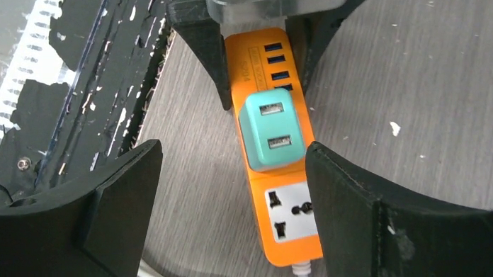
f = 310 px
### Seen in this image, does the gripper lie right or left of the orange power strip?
Left.

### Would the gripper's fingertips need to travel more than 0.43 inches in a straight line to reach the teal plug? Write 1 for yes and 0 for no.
1

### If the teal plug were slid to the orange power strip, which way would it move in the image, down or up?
Up.

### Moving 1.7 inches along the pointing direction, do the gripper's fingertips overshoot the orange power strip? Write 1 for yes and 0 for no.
0

